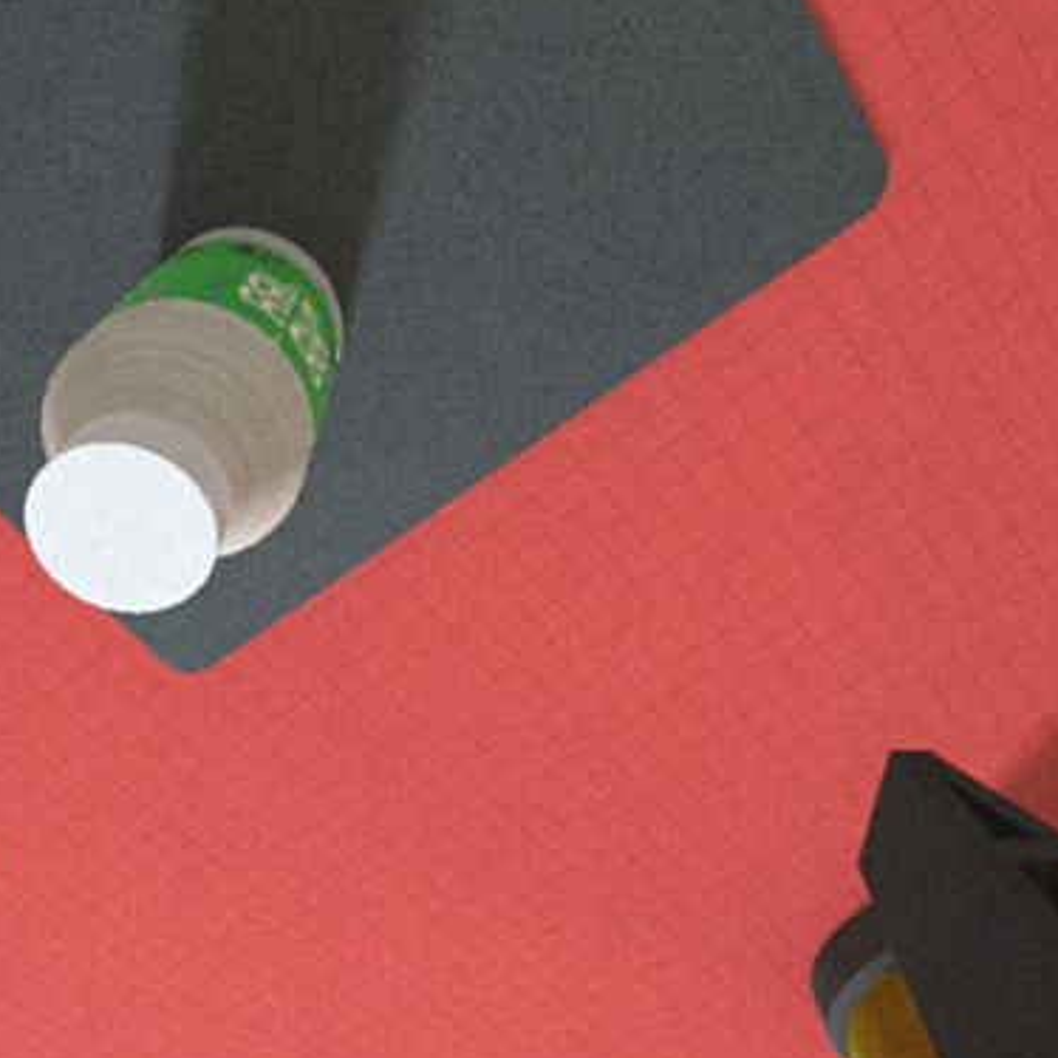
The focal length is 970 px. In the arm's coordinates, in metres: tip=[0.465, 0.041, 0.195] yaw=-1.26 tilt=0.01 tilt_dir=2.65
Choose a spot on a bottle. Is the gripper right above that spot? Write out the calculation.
Bottle: pixel (185, 420)
Where the gripper would land: (429, 364)
Error right in the image ≈ -0.040 m
Error up in the image ≈ 0.022 m (measured in the arm's xy plane; from this camera angle, the point appears below the landing spot)
Image right, in the arm's axes = (cos(yaw), sin(yaw)) = (cos(-1.26), sin(-1.26)) = (0.306, -0.952)
Image up, in the arm's axes = (-sin(yaw), cos(yaw)) = (0.952, 0.306)
Move = error right × image right + error up × image up = -0.040 × (0.306, -0.952) + 0.022 × (0.952, 0.306) = (0.009, 0.045) m
Goal = tip + move = (0.465, 0.041) + (0.009, 0.045) = (0.474, 0.086) m
Distance to move = √(0.009² + 0.045²) = 0.046 m
Lined up (within 0.02 m)? 0.046 ≥ 0.02, so no
